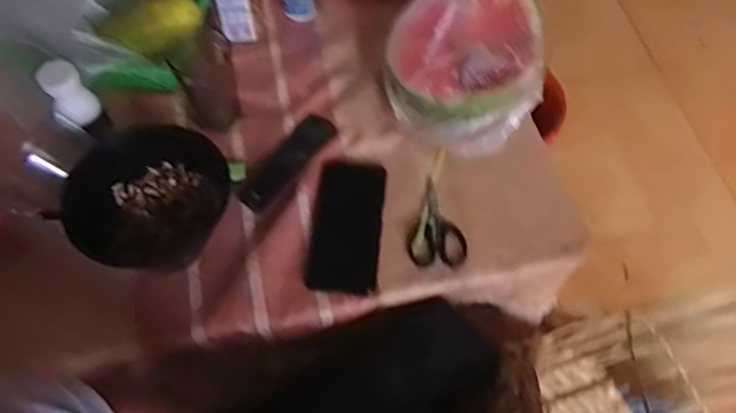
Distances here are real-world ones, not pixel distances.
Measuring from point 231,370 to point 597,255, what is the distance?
79.7cm

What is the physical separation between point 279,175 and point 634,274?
2.483ft

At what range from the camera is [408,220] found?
66.7 centimetres

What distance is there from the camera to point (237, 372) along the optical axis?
638 millimetres

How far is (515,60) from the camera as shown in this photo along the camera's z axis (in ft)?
2.048

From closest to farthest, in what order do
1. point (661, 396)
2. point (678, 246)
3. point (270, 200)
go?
point (270, 200) → point (661, 396) → point (678, 246)

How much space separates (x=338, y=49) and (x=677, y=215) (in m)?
0.812

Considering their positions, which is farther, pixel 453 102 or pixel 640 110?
pixel 640 110

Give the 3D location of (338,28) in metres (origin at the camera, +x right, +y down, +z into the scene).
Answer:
(-0.040, -0.246, 0.806)

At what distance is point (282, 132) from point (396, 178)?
15.5 cm

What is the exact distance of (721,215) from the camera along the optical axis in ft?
3.838

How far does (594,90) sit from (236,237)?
3.405 ft

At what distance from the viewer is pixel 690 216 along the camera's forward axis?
1.179 meters

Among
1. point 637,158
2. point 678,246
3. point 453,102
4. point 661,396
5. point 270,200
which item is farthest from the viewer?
point 637,158

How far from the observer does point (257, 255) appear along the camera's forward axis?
64.2 cm

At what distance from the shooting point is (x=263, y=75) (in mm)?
769

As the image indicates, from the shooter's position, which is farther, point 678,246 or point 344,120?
point 678,246

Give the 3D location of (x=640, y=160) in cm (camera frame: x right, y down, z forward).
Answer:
(59.7, -10.0, 127.9)

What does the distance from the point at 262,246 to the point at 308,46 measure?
1.001 ft

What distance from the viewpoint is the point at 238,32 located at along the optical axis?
2.570ft

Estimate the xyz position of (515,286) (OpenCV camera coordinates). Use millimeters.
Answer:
(171, 93, 678)

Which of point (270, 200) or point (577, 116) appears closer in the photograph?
point (270, 200)

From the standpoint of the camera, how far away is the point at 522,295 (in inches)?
27.61
